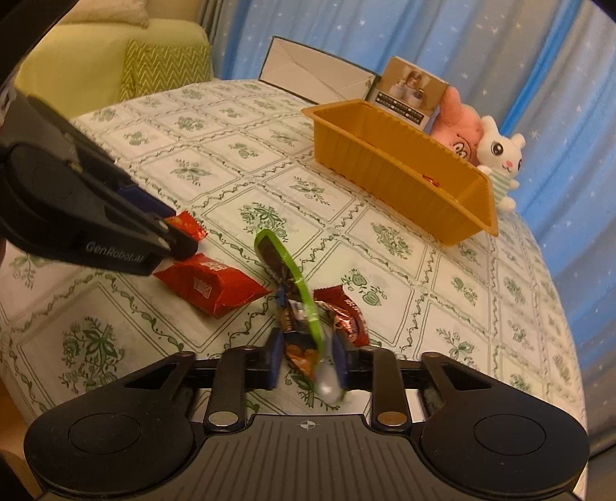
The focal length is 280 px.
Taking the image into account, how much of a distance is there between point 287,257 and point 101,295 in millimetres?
122

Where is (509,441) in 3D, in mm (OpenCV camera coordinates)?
(43, 37, 41)

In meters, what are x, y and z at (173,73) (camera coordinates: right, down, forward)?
(-0.555, -0.807, 0.908)

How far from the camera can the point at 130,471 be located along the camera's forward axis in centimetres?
3.5

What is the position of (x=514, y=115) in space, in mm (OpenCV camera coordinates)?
(553, -404, 539)

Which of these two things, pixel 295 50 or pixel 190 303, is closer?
pixel 190 303

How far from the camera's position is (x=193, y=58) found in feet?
3.100

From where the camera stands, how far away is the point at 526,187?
60.4 cm

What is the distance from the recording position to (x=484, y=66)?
0.543 m

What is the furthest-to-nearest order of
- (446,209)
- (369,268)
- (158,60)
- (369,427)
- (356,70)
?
(158,60), (356,70), (446,209), (369,268), (369,427)

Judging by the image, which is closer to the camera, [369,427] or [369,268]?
[369,427]

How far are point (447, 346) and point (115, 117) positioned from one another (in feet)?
1.567

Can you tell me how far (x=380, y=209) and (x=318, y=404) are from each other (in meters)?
0.244

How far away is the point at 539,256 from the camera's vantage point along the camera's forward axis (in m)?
0.460

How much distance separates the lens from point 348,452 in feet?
0.154

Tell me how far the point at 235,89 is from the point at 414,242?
0.452m

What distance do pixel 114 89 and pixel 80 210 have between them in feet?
4.336

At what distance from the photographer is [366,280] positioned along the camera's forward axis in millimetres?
238

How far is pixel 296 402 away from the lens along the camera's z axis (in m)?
0.149

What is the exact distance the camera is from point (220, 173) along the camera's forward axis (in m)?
0.277

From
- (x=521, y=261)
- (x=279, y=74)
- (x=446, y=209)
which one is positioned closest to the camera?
(x=446, y=209)

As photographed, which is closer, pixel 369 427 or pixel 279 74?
pixel 369 427

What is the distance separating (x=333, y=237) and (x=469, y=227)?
166 millimetres
